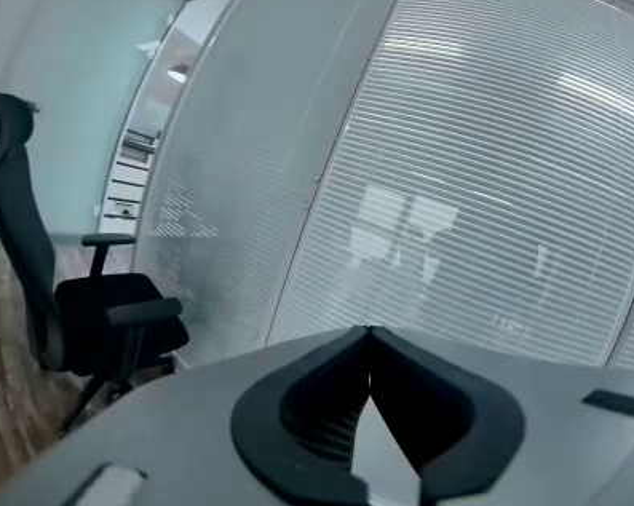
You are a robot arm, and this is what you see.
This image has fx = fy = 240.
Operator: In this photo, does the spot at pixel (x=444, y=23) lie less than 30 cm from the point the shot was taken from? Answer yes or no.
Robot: no
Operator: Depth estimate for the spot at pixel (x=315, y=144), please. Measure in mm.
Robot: around 816 mm
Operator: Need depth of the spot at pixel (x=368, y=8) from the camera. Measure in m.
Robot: around 0.678 m
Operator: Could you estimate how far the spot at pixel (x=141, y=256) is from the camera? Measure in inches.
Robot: around 56.0 in
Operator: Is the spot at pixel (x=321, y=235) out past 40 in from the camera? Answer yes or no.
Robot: no
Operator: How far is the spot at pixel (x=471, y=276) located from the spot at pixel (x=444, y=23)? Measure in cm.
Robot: around 89.8 cm
